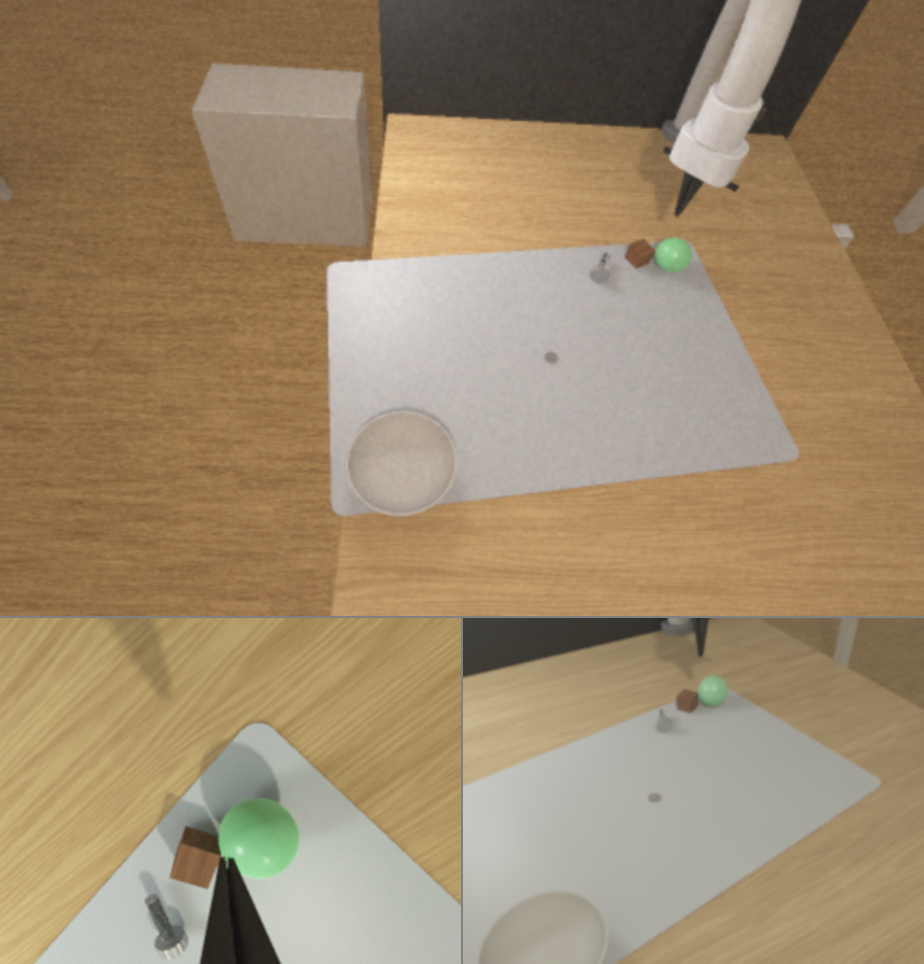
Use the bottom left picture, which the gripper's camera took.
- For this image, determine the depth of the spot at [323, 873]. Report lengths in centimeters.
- Approx. 26.5 centimeters
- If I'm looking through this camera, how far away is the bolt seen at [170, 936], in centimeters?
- Approx. 25.6 centimeters
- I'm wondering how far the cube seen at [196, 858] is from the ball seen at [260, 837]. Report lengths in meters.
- Approx. 0.056 meters
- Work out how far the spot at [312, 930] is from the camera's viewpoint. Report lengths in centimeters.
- Approx. 28.4 centimeters
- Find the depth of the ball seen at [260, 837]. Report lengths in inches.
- Approx. 7.6 inches
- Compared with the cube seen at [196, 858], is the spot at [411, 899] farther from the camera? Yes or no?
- Yes
